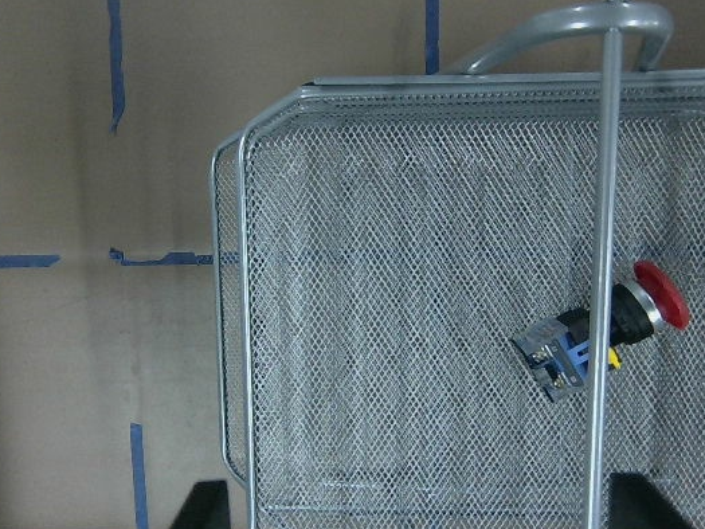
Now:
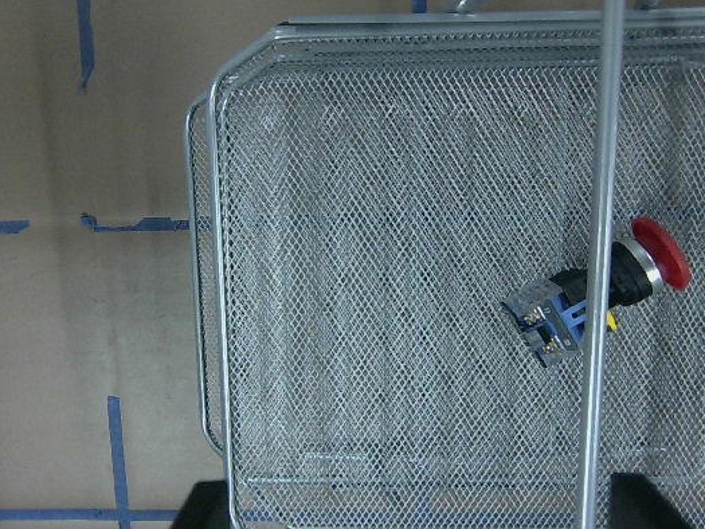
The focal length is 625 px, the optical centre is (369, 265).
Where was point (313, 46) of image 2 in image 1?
[335, 102]
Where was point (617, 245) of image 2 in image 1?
[619, 287]
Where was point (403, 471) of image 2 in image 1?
[417, 500]
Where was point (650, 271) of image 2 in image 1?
[651, 312]
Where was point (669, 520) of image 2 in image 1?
on the gripper
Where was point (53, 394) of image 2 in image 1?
[78, 421]
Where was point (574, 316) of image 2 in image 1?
[579, 354]
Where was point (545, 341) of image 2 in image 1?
[553, 378]
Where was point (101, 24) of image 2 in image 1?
[132, 71]
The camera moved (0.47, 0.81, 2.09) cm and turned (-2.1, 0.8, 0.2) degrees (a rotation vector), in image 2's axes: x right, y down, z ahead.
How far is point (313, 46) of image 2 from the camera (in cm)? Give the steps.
In image 1: (335, 102)
Lens distortion: small
With the camera's turn undone = (335, 102) rotated by (2.1, -0.8, -0.2) degrees = (325, 77)
Disparity in y = 77 − 46 = 31 px
Pixels from centre = 77 − 265 = -188 px
Depth = (focal length × move down − pixels from centre × move ahead) / disparity = (625 × 0.81 − (-188) × 2.09) / 31 = (506.25 − (-392.92)) / 31 = 899.17 / 31 = 29.0 cm
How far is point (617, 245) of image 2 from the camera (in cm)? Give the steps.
In image 1: (619, 287)
Lens distortion: small
With the camera's turn undone = (619, 287) rotated by (2.1, -0.8, -0.2) degrees = (609, 263)
Disparity in y = 263 − 245 = 18 px
Pixels from centre = 263 − 265 = -2 px
Depth = (focal length × move down − pixels from centre × move ahead) / disparity = (625 × 0.81 − (-2) × 2.09) / 18 = (506.25 − (-4.18)) / 18 = 510.43 / 18 = 28.4 cm
